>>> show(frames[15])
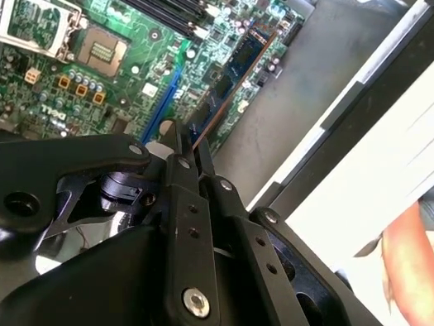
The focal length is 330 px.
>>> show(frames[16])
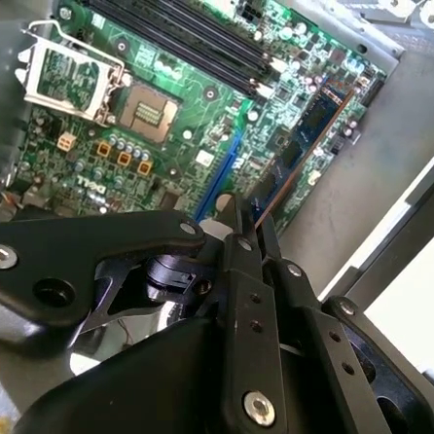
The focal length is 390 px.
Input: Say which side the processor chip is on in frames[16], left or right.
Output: Left.
